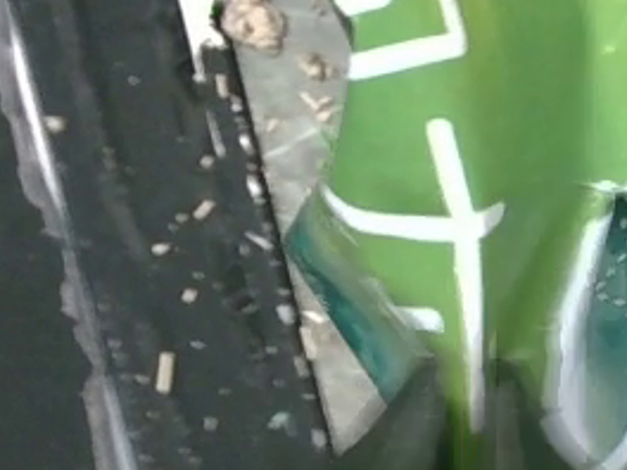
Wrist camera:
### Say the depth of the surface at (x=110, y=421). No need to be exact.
0.30 m

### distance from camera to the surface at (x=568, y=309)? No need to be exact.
0.14 m

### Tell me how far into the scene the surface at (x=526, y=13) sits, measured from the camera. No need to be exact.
0.13 m

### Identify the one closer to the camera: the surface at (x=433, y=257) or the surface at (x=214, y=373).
the surface at (x=433, y=257)

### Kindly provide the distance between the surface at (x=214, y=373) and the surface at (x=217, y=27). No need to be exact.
0.10 m

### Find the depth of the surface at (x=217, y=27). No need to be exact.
0.28 m

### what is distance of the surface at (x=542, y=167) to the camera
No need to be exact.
0.13 m

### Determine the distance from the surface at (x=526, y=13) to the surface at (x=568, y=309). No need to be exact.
0.05 m

